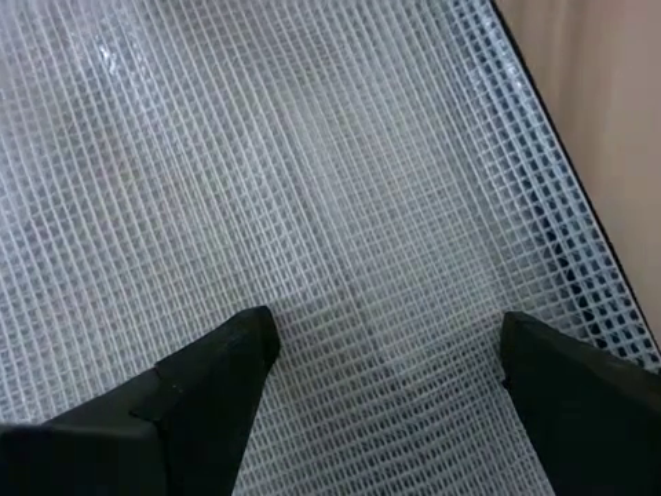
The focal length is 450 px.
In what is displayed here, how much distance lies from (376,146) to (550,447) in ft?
0.25

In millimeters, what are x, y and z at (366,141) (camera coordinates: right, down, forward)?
(9, -27, 114)

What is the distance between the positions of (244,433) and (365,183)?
6.4 centimetres

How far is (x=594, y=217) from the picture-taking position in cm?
11.0

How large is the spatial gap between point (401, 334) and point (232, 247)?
0.152 ft

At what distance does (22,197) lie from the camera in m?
0.11

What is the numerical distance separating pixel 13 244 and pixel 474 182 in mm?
117

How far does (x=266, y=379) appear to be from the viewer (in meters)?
0.11

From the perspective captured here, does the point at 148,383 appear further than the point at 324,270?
No

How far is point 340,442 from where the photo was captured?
105mm

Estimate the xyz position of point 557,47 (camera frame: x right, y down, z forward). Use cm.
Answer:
(6.1, -5.4, 11.9)

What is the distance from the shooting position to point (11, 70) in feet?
0.39

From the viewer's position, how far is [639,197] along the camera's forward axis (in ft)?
0.37

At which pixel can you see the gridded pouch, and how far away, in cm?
[243, 179], 11.2 cm

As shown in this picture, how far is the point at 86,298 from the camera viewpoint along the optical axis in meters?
0.11

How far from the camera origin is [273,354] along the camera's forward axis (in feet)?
0.35
